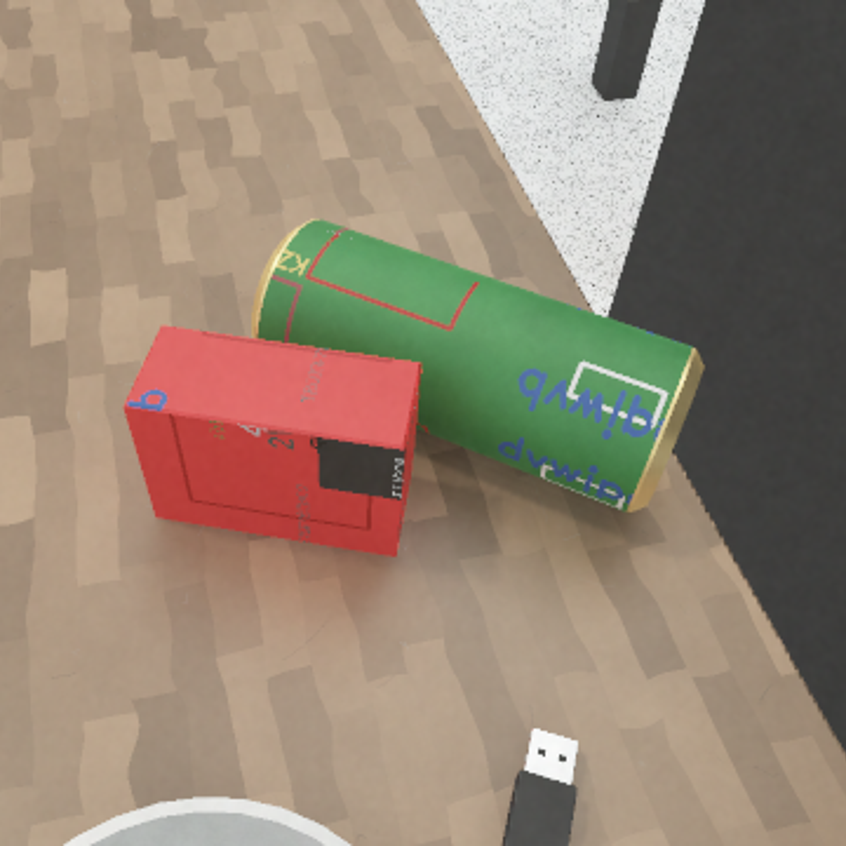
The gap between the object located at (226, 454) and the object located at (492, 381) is 0.2 inches.
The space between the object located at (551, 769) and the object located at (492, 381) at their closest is 2.7 inches.
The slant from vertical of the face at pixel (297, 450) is 0°.
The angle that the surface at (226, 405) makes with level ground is 1°.
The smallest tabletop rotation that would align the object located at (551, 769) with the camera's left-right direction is 75°.
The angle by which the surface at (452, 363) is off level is 49°.
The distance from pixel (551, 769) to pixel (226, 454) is 4.6 inches.
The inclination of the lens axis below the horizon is 50°.
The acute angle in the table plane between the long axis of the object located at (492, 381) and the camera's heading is 70°.
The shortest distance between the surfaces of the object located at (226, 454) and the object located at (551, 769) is 2.5 inches.
